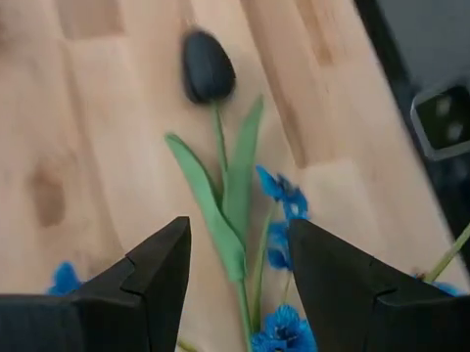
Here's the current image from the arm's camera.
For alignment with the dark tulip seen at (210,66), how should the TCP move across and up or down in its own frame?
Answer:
left: 13 mm, then up: 54 mm
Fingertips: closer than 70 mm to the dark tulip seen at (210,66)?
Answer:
nope
